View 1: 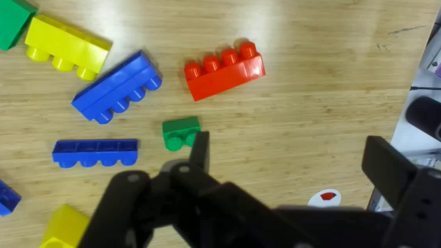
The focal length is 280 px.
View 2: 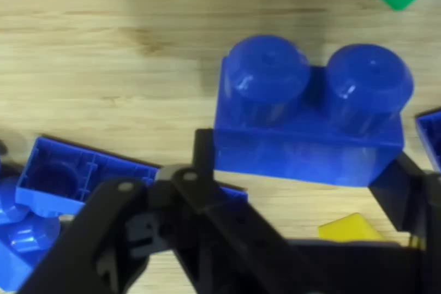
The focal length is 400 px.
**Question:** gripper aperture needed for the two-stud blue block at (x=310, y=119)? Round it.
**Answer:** 4 centimetres.

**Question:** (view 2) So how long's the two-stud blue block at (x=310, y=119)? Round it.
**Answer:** 6 centimetres.

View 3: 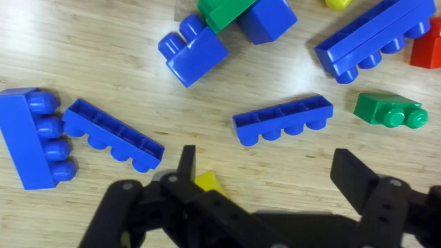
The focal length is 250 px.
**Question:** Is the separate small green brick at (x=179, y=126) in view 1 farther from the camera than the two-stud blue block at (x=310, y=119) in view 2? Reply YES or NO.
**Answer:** YES.

